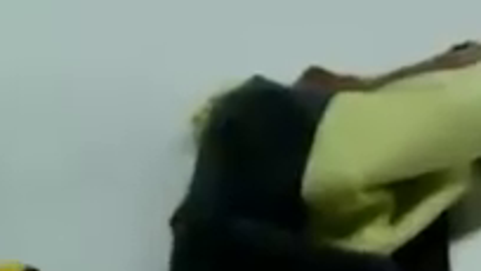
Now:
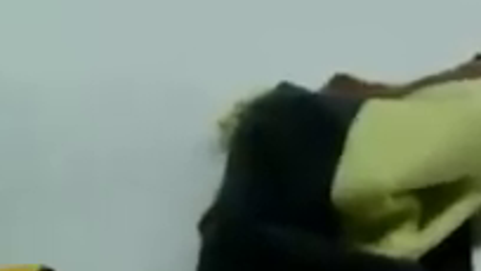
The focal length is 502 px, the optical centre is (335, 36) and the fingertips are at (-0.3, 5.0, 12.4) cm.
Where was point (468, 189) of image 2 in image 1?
[443, 182]
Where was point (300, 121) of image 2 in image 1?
[270, 115]
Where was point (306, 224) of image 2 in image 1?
[277, 219]
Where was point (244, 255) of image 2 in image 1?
[212, 251]
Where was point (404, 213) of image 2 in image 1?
[376, 207]
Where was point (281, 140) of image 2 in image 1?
[252, 134]
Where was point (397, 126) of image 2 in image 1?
[369, 119]
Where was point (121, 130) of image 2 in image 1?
[96, 127]
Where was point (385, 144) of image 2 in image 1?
[356, 138]
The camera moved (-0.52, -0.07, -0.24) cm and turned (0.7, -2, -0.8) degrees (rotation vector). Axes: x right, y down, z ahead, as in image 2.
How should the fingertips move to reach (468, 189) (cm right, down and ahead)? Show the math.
Match in image 1: (443, 182)
Lens distortion: too large to triangulate
Depth ≈ 20.5 cm
Right of the camera ≈ 5.8 cm
Down from the camera ≈ 6.6 cm
From the fingertips = (right, down, depth) - fingertips = (5.8, 6.6, 20.5) - (-0.3, 5.0, 12.4) = (6.1, 1.6, 8.1) cm
Between the fingers? no
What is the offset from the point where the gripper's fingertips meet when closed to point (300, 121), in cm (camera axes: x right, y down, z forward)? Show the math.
Match in image 1: (270, 115)
Lens distortion: small
Without the rotation = (270, 115) rotated by (-0.7, 2, 0.8) degrees = (286, 120)
Shift in x = 286 - 300 = -14 px
Pixels from centre = 286 - 335 = -49 px
Depth = (focal length · move right - pixels from centre · move ahead) / shift = (502 · (-0.52) - (-49) · (-0.24)) / (-14) = (-261.04 - 11.76) / (-14) = -272.8 / (-14) = 19.5 cm
Right of the camera = (x - centre x) · depth / focal length = (300 - 335) · 19.5 / 502 = -1.4 cm
Down from the camera = (y - centre y) · depth / focal length = (121 - 36) · 19.5 / 502 = 3.3 cm
From the fingertips = (right, down, depth) - fingertips = (-1.4, 3.3, 19.5) - (-0.3, 5.0, 12.4) = (-1.1, -1.7, 7.1) cm
Between the fingers? no
